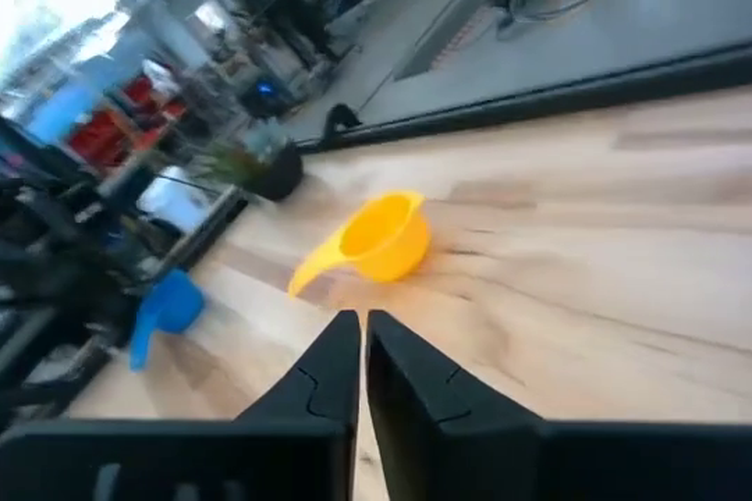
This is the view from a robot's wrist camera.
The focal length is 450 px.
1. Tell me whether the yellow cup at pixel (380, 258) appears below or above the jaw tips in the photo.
above
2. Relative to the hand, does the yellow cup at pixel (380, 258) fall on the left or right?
right
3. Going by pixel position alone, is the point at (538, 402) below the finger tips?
yes
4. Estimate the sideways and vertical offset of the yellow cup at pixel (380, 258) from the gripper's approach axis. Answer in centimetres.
right by 3 centimeters / down by 7 centimeters
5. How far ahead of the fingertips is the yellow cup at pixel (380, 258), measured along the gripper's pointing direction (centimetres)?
22 centimeters
